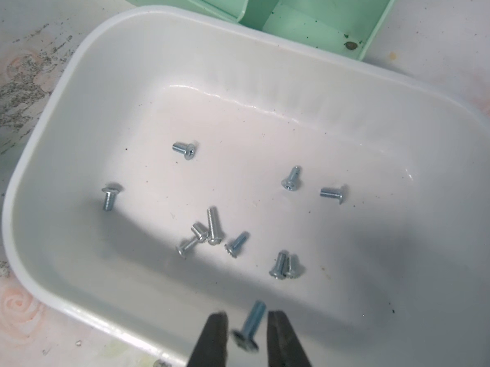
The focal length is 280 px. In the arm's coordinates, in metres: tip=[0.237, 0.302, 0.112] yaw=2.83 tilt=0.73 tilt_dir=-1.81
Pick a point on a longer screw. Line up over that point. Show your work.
Longer screw: at (182, 148)
Where the gripper would land: (248, 282)
Error right in the picture ≈ -0.051 m
Error up in the picture ≈ 0.090 m
Picture right, in the arm's axes = (cos(yaw), sin(yaw)) = (cos(2.83), sin(2.83)) = (-0.952, 0.307)
Picture up, in the arm's axes = (-sin(yaw), cos(yaw)) = (-0.307, -0.952)
Move = error right × picture right + error up × picture up = -0.051 × (-0.952, 0.307) + 0.090 × (-0.307, -0.952) = (0.021, -0.101) m
Goal = tip + move = (0.237, 0.302) + (0.021, -0.101) = (0.258, 0.201) m
Length of the move = √(0.021² + (-0.101)²) = 0.103 m
Already lined up (within 0.02 m)? 0.103 ≥ 0.02, so no
